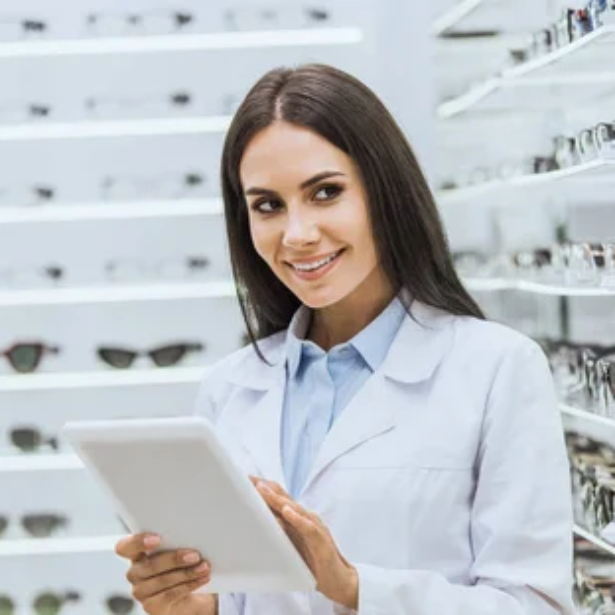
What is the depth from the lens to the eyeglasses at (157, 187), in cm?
634.8
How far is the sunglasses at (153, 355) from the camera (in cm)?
633.2
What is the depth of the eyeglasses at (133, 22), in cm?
633.2
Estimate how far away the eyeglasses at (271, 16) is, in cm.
630.1
